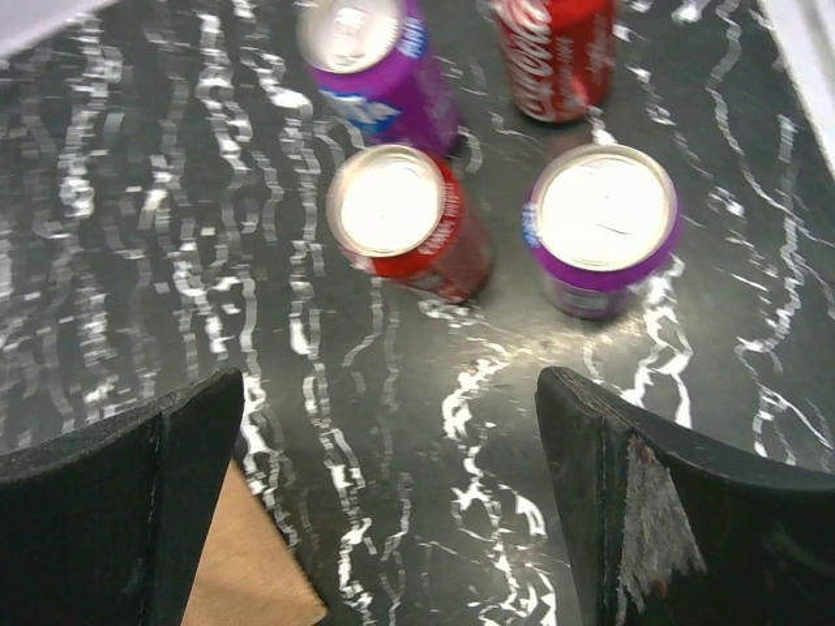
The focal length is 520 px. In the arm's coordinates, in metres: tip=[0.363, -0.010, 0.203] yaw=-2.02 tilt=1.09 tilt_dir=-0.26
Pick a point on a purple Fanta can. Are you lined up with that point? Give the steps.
Purple Fanta can: pixel (375, 68)
Going straight down, the gripper lands at: (497, 394)
Gap right in the picture: about -0.037 m
Gap up in the picture: about 0.157 m
Picture right, in the arm's axes = (cos(yaw), sin(yaw)) = (cos(-2.02), sin(-2.02)) = (-0.434, -0.901)
Picture up, in the arm's axes = (-sin(yaw), cos(yaw)) = (0.901, -0.434)
Move = gap right * picture right + gap up * picture up = -0.037 * (-0.434, -0.901) + 0.157 * (0.901, -0.434) = (0.158, -0.035) m
New position = tip + move = (0.363, -0.010) + (0.158, -0.035) = (0.521, -0.045) m
Distance to move = sqrt(0.158^2 + (-0.035)^2) = 0.162 m
Lined up (within 0.02 m)? 0.162 >= 0.02, so no
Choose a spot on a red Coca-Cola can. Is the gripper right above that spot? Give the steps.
Red Coca-Cola can: pixel (401, 221)
Going straight down, the gripper lands at: (497, 394)
Gap right in the picture: about -0.022 m
Gap up in the picture: about 0.074 m
Picture right, in the arm's axes = (cos(yaw), sin(yaw)) = (cos(-2.02), sin(-2.02)) = (-0.434, -0.901)
Picture up, in the arm's axes = (-sin(yaw), cos(yaw)) = (0.901, -0.434)
Move = gap right * picture right + gap up * picture up = -0.022 * (-0.434, -0.901) + 0.074 * (0.901, -0.434) = (0.076, -0.012) m
New position = tip + move = (0.363, -0.010) + (0.076, -0.012) = (0.439, -0.022) m
Distance to move = sqrt(0.076^2 + (-0.012)^2) = 0.077 m
Lined up (within 0.02 m)? 0.077 >= 0.02, so no
